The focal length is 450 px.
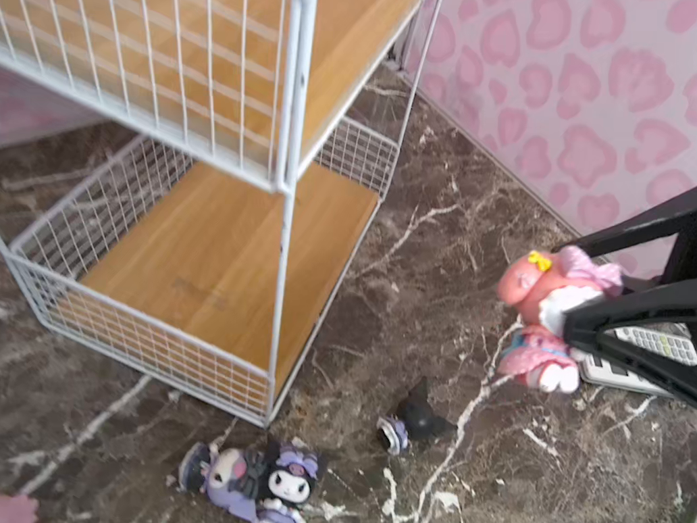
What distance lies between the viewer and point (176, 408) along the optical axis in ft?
1.230

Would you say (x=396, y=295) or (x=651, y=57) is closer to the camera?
(x=396, y=295)

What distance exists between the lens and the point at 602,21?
1.931 feet

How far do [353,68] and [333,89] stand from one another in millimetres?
24

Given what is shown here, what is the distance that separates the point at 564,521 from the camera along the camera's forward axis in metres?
0.368

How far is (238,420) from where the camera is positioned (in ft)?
1.239

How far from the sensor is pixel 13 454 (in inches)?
13.28

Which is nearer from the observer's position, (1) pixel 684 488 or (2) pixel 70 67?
(2) pixel 70 67

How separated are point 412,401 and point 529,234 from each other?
12.47 inches

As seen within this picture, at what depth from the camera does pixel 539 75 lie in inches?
26.60

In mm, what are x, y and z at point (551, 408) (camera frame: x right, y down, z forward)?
(210, 142, 436)

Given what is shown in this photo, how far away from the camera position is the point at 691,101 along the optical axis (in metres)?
0.540

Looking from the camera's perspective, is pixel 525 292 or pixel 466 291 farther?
pixel 466 291

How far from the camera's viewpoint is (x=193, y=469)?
326mm

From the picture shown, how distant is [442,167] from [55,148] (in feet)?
1.466

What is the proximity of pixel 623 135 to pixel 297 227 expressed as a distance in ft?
1.556

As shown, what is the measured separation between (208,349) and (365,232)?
257 millimetres

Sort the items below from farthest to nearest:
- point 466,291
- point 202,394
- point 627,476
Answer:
point 466,291
point 627,476
point 202,394

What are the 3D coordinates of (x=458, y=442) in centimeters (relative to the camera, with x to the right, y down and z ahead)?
(10.2, 15.7, 39.6)

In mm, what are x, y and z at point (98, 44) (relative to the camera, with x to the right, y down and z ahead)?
(-104, -85, 217)

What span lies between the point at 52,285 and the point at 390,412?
306 mm

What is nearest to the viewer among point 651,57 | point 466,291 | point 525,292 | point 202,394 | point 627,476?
point 525,292

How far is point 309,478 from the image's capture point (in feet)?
1.091
